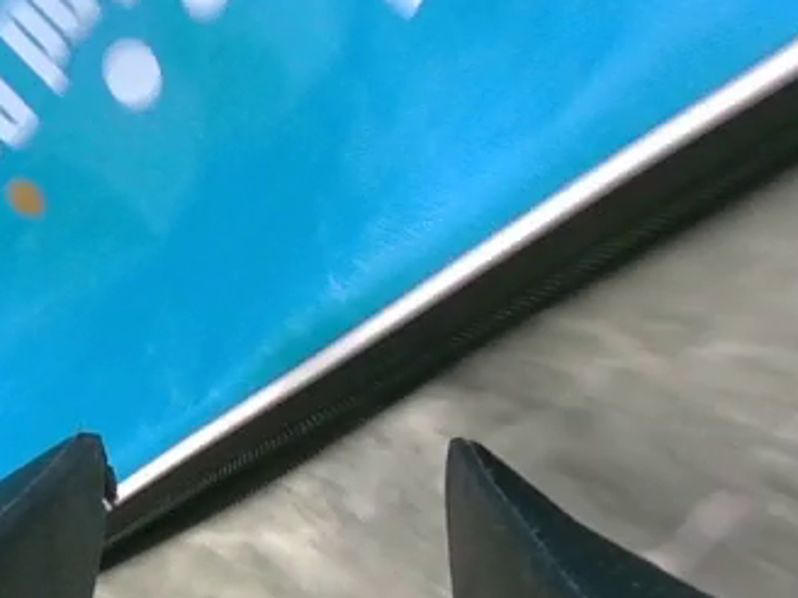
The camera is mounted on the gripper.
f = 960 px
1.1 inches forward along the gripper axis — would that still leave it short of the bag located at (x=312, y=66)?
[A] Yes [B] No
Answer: A
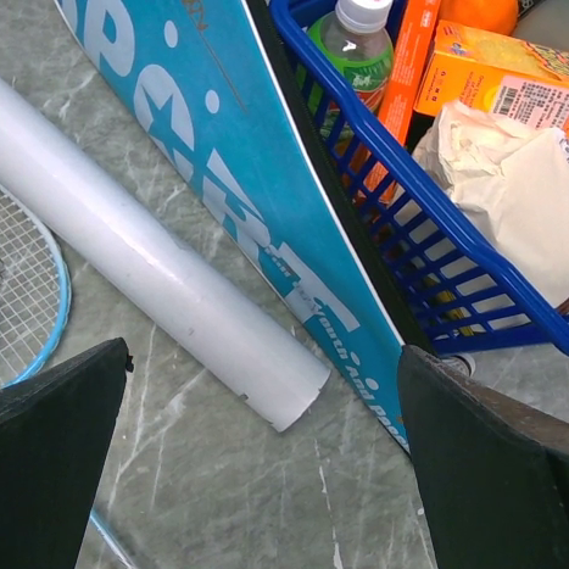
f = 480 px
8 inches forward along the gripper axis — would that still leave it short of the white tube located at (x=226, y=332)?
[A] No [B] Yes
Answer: A
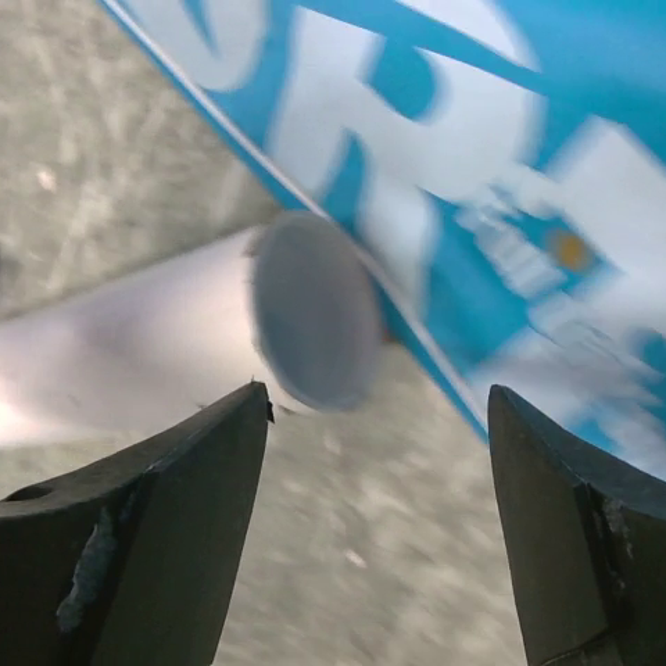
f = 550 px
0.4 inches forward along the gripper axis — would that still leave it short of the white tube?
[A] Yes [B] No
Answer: A
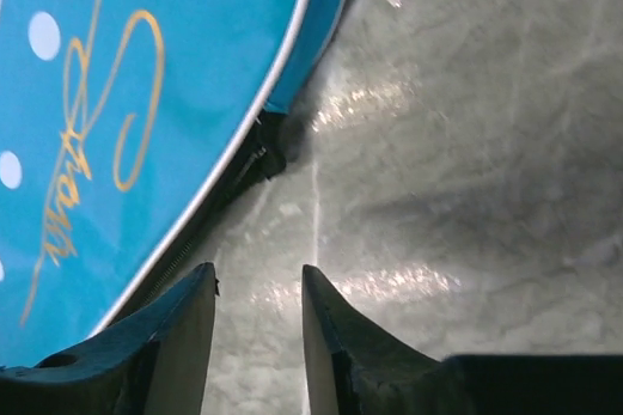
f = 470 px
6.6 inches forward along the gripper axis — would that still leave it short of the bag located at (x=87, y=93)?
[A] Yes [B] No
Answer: B
